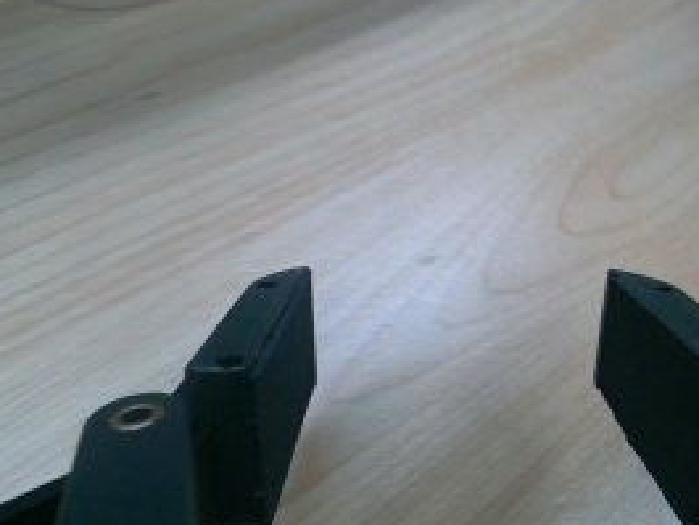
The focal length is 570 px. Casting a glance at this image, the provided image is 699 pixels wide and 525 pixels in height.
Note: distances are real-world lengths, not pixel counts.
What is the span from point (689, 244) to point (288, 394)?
4.72 inches

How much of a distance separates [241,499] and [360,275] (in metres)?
0.073

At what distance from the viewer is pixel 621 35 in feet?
0.657

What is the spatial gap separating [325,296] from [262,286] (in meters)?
0.043

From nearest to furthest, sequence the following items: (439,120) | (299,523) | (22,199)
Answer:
(299,523)
(22,199)
(439,120)

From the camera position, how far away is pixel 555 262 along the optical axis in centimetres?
14.1

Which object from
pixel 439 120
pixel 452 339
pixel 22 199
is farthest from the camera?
pixel 439 120

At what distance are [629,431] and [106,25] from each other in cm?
19.1

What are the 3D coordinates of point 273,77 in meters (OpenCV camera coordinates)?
(-0.023, -0.056, 0.180)

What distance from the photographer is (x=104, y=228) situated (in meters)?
0.145

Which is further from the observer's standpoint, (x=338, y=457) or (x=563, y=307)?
(x=563, y=307)

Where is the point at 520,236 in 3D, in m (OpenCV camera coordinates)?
(0.045, -0.007, 0.146)

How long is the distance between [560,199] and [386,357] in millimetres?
69

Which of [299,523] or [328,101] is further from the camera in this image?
[328,101]

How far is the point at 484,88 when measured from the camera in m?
0.180

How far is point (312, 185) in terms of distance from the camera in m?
0.154

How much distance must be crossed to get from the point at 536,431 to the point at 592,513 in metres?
0.019

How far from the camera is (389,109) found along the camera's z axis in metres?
0.173

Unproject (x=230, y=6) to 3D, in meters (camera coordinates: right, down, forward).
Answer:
(-0.040, -0.087, 0.201)

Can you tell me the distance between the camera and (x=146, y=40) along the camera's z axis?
0.618 feet

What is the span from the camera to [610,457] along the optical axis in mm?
113

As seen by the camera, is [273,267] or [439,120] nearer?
[273,267]

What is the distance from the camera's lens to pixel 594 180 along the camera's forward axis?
158 mm
